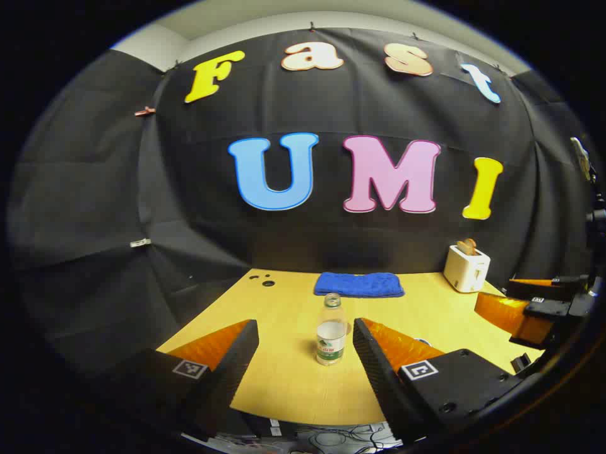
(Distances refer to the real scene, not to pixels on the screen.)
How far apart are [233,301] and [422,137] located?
3.171 feet

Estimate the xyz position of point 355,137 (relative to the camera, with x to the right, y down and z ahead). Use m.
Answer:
(0.175, -0.346, 0.609)

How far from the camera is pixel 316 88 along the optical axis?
563mm

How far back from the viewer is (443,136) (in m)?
0.543

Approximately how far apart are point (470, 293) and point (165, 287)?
1.286 metres

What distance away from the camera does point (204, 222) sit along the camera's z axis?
80.6 cm

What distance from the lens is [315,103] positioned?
586 millimetres

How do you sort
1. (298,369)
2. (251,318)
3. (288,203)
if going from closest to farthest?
(298,369), (251,318), (288,203)

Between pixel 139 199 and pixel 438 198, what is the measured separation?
1209mm

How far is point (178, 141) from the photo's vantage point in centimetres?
69.5

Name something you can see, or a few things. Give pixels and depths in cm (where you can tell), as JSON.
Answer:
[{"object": "white toaster", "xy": [466, 267], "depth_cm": 56.0}, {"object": "water bottle", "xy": [331, 328]}, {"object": "folded blue cloth", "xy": [359, 284], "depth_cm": 71.2}, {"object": "wooden table", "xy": [283, 384]}]

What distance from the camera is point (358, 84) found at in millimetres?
532

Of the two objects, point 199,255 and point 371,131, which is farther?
point 199,255

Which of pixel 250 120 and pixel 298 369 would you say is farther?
pixel 250 120

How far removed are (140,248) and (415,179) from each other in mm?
1109

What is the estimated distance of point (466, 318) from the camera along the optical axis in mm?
420

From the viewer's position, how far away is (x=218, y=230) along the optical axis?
0.810 m

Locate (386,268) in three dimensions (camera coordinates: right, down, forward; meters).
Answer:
(0.343, 0.197, 0.769)
